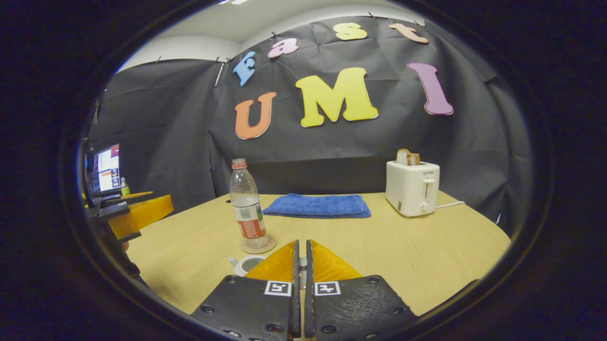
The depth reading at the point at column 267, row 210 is 53.1 cm.
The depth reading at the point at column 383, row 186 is 58.7 cm.
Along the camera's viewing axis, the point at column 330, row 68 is 52.0 cm out.
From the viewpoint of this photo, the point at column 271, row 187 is 83.2 cm away.
